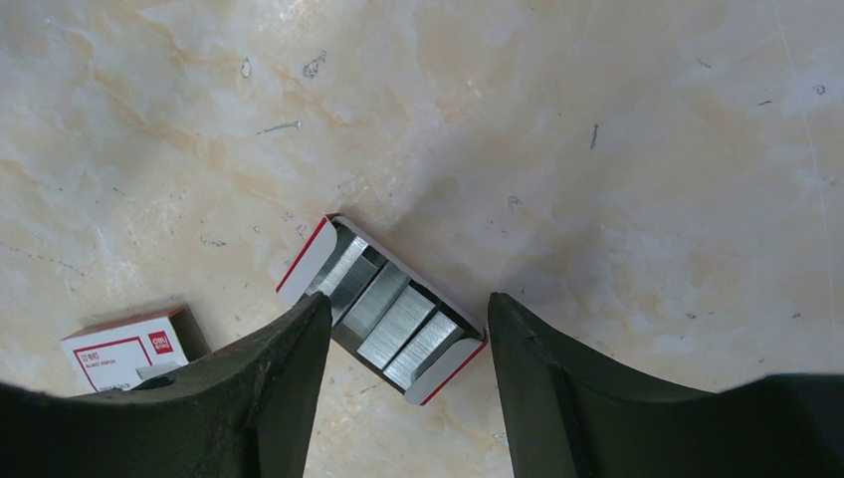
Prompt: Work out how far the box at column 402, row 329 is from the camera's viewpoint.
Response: 6.0 in

